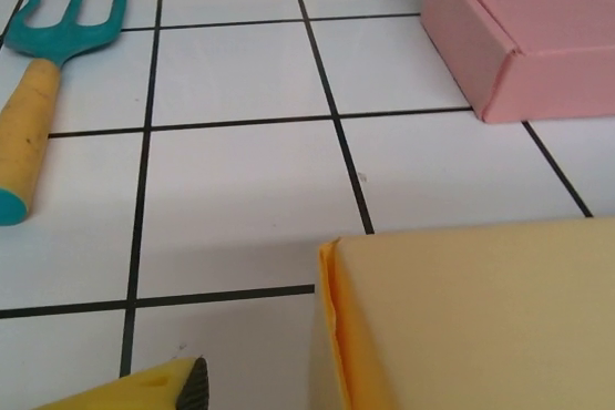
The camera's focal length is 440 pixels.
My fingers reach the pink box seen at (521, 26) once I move 12 centimetres to the right, 6 centimetres up and 16 centimetres forward.
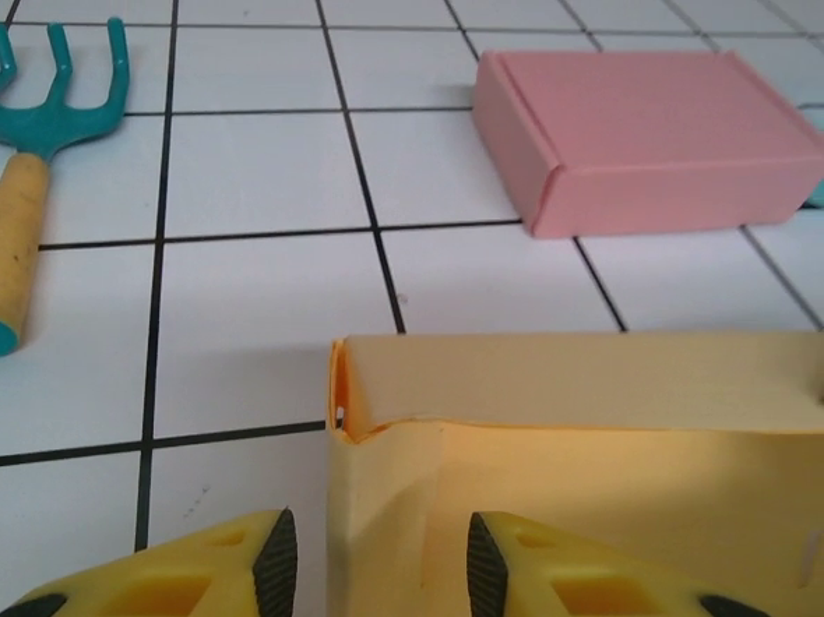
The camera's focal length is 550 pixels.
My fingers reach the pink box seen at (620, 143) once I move 11 centimetres to the right, 4 centimetres up and 20 centimetres forward.
